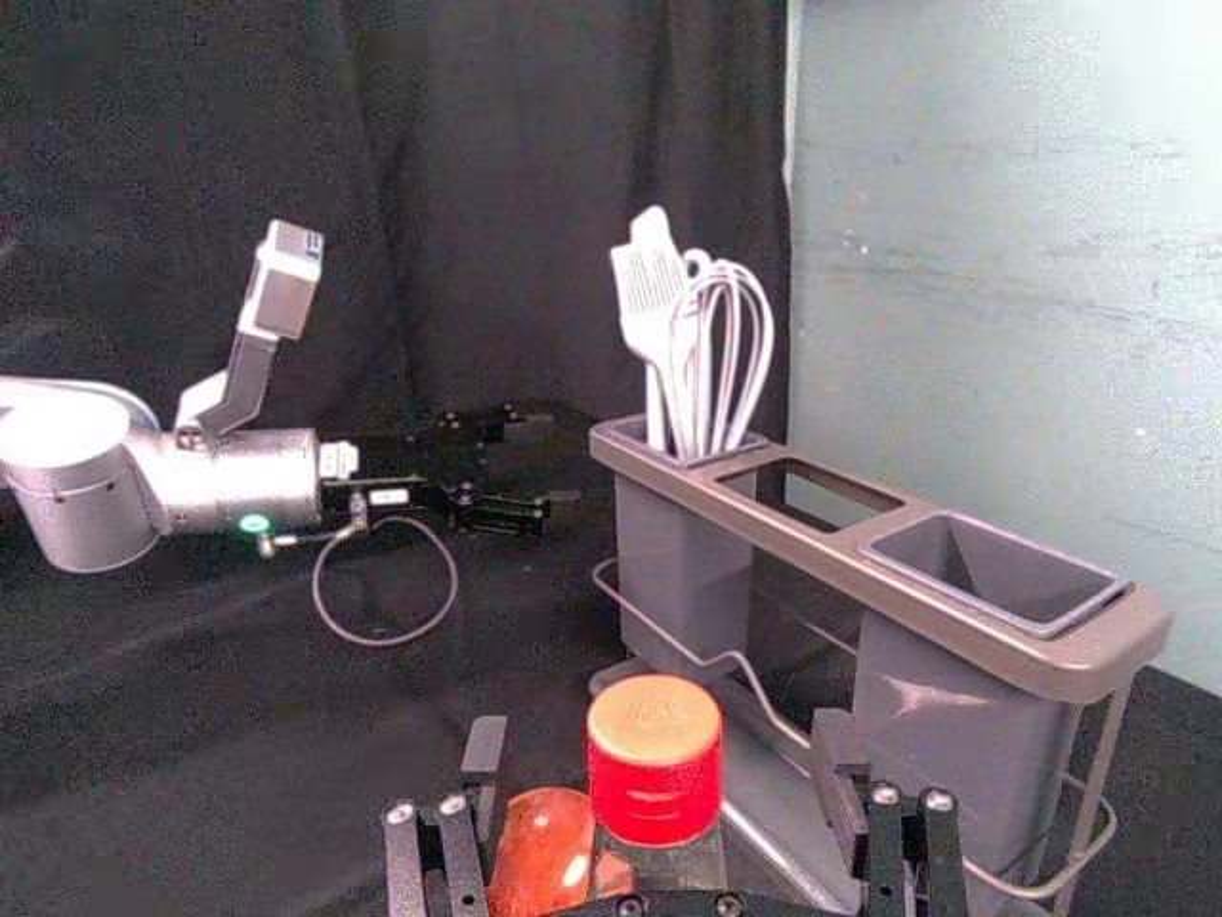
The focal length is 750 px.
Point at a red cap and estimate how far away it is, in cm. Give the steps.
Position in the image: (655, 725)
Edges: (653, 675), (653, 845)
Size in pixels = 845 - 675 = 170 px
Physical size ~ 3.5 cm
Distance = focal length * physical size / size in pixels = 750 * 3.5 / 170 = 15.4 cm
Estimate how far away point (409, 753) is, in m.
0.391
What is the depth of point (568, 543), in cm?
59.7
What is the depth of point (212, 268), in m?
0.747
